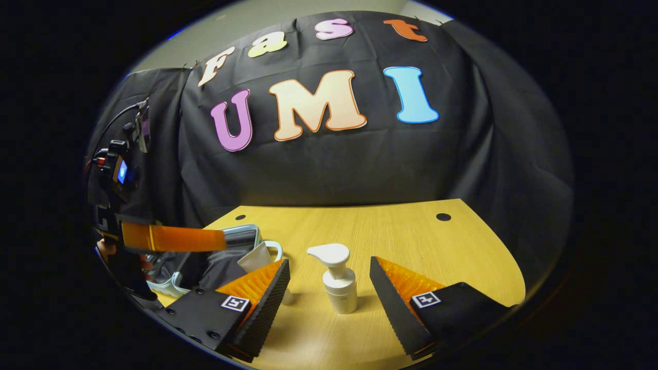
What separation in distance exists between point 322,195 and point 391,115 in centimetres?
46.2

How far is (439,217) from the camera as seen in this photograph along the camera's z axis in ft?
1.539

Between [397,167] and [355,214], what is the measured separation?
0.258 meters

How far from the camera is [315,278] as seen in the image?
0.338 meters

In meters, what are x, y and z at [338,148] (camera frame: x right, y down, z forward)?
(0.034, -0.177, 0.601)

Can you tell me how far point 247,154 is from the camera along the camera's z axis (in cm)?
68.7

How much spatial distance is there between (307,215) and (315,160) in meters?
0.254

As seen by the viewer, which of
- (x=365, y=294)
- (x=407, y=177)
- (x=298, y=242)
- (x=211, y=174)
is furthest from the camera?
(x=211, y=174)

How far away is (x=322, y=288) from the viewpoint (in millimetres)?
303

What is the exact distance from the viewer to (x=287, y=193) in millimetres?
724

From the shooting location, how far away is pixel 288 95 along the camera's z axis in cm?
57.0

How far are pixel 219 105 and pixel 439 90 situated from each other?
106.2 centimetres

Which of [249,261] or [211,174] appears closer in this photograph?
[249,261]

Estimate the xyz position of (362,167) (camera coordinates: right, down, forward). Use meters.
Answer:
(0.124, -0.098, 0.609)

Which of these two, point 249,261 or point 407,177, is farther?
point 407,177

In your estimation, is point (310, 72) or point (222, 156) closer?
point (310, 72)

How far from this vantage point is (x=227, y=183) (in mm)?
770

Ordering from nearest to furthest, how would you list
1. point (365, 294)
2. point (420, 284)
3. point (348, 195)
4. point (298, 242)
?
point (420, 284), point (365, 294), point (298, 242), point (348, 195)

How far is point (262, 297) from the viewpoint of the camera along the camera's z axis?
0.077 meters

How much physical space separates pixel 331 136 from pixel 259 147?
329 mm

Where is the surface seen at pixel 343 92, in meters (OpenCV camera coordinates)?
(0.052, -0.427, 0.530)

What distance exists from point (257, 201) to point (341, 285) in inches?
28.51

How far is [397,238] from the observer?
1.402 feet
